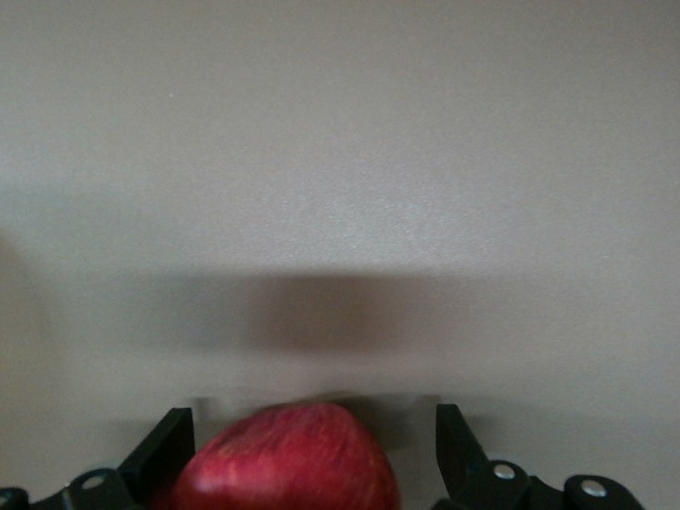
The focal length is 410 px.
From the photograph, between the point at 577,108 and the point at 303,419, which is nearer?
the point at 303,419

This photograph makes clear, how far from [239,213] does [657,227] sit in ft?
0.51

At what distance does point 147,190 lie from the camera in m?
0.16

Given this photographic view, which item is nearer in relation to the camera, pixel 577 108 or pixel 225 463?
pixel 225 463

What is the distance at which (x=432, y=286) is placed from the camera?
6.05 inches

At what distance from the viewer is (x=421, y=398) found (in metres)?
0.15

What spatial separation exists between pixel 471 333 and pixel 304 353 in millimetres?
63

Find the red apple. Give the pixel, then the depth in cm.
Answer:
(287, 462), 11.2 cm

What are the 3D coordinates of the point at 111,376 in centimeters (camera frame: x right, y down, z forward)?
(-8.8, 4.5, 15.6)

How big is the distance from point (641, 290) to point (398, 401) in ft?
0.33

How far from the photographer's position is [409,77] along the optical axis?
6.05 inches

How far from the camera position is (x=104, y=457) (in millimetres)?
155

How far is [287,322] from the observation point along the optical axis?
155mm

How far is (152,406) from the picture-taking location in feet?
0.51

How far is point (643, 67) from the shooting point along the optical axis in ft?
0.50

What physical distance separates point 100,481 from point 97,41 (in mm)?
153

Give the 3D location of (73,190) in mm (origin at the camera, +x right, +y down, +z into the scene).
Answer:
(-103, -26, 157)
